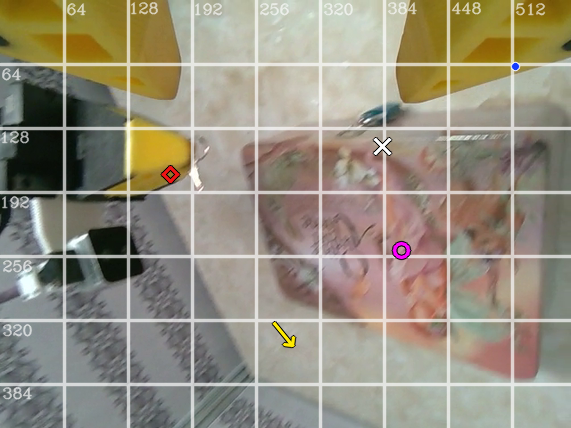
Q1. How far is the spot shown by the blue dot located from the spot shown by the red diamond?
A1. Straight-line distance, the spot shown by the blue dot to the spot shown by the red diamond: 20.2 cm.

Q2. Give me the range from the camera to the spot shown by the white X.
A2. Looking through the camera, the spot shown by the white X is about 23.5 cm away.

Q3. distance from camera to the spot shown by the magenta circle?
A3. The picture puts the spot shown by the magenta circle at a depth of 26.2 cm.

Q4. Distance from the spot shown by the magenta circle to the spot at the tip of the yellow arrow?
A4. The distance of the spot at the tip of the yellow arrow from the spot shown by the magenta circle is about 41.0 cm.

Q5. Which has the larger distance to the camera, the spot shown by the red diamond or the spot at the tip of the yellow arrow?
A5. Comparing the spot at the tip of the yellow arrow and the spot shown by the red diamond, the more distant object is the spot at the tip of the yellow arrow.

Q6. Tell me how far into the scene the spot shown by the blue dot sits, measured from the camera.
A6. Seen from the camera, the spot shown by the blue dot lies at a depth of 7.1 cm.

